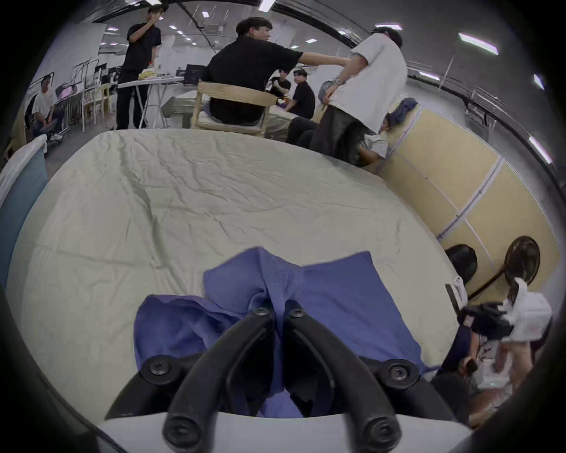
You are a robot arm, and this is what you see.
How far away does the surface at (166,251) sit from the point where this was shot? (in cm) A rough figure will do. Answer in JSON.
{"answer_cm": 25}
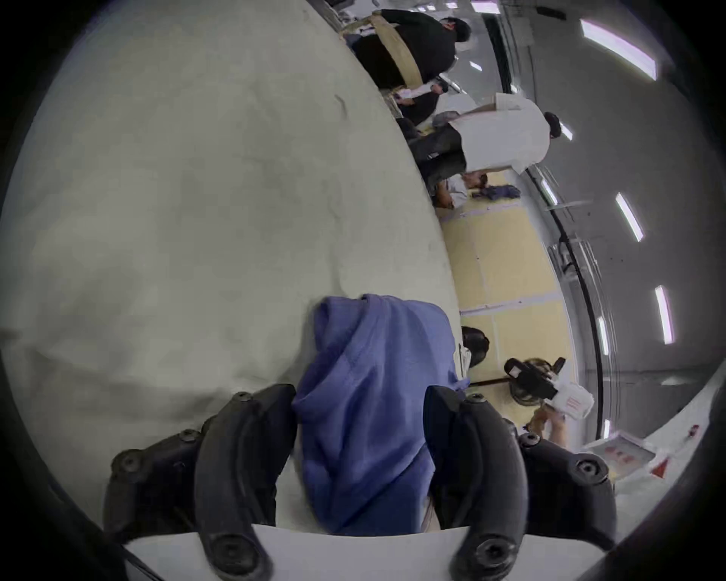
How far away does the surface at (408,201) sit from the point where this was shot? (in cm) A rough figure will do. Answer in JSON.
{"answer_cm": 50}
